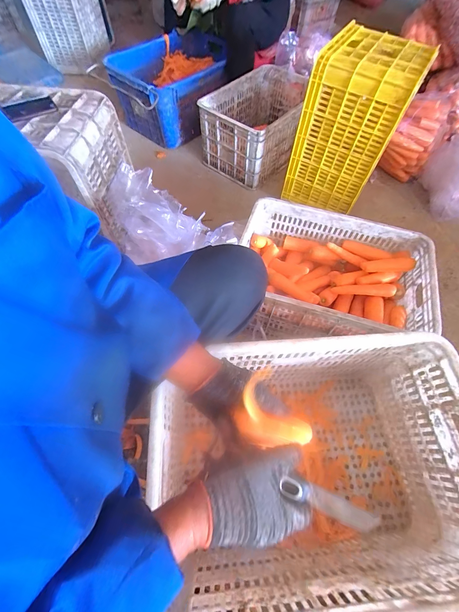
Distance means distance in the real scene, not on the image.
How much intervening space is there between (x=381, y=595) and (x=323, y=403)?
15.60 inches

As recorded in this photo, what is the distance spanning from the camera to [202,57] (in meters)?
1.397

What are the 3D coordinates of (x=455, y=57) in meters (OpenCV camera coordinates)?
(0.999, -1.096, 1.188)

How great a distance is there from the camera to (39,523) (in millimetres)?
173

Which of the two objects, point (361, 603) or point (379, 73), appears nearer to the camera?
point (361, 603)

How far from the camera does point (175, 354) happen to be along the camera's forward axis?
34.8 cm

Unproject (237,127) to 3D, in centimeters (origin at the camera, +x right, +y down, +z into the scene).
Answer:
(3.3, -71.6, 108.1)

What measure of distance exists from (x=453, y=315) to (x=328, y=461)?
2.410ft

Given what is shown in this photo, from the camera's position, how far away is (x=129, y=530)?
23.7cm

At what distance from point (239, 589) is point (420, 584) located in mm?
297

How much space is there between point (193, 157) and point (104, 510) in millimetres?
1450

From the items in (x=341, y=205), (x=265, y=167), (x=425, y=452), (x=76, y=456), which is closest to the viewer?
(x=76, y=456)

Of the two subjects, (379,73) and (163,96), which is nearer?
(379,73)

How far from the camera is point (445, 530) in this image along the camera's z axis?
1.918ft

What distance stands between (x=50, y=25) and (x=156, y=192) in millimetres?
1709

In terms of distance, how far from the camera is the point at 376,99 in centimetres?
78.2

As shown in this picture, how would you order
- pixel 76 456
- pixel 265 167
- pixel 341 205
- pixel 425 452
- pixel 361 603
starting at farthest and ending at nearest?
pixel 265 167, pixel 341 205, pixel 425 452, pixel 361 603, pixel 76 456

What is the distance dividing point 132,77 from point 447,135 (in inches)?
60.59

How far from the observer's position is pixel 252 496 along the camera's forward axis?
0.261 meters

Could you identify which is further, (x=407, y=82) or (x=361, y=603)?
(x=407, y=82)

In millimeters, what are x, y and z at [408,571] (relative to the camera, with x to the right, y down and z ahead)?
(319, 474, 481)

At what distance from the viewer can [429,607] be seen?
38.1 centimetres

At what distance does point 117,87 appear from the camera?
1199 millimetres
